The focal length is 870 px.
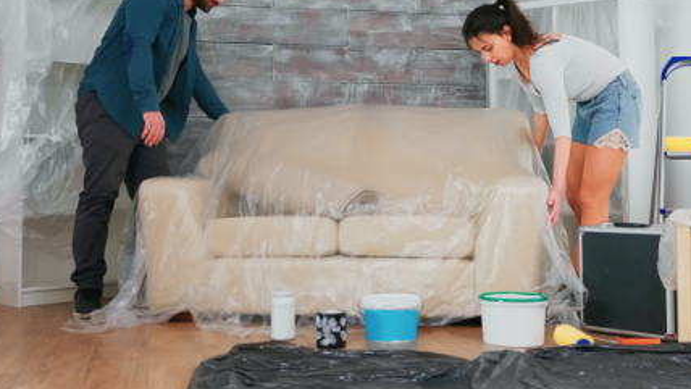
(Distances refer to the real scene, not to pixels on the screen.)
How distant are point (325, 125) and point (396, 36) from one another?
1058 millimetres

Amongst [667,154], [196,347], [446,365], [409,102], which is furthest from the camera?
[409,102]

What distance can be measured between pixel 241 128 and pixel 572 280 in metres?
1.30

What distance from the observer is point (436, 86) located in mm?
4042

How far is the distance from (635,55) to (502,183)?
48.4 inches

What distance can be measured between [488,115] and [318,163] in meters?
0.68

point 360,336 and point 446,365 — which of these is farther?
point 360,336

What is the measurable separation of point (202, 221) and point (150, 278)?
0.79ft

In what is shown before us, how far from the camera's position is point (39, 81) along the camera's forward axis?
325cm

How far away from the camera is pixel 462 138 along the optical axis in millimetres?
3065

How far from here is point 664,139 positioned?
3.05m

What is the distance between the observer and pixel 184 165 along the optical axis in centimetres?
330

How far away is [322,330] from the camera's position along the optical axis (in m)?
2.43

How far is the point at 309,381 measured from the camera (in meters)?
1.93

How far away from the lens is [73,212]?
11.0 ft

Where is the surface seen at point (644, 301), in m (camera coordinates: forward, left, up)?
(2.58, -0.90, -0.32)

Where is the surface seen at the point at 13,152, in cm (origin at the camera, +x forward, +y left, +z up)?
(313, 116, 15)

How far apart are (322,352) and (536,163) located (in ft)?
4.02

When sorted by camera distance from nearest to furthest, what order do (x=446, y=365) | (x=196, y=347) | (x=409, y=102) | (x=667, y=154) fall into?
1. (x=446, y=365)
2. (x=196, y=347)
3. (x=667, y=154)
4. (x=409, y=102)

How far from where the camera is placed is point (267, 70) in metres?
3.87

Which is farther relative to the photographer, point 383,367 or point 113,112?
point 113,112

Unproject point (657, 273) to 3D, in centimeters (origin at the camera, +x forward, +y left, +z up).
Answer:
(253, -92, -23)

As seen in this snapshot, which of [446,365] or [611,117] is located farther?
[611,117]
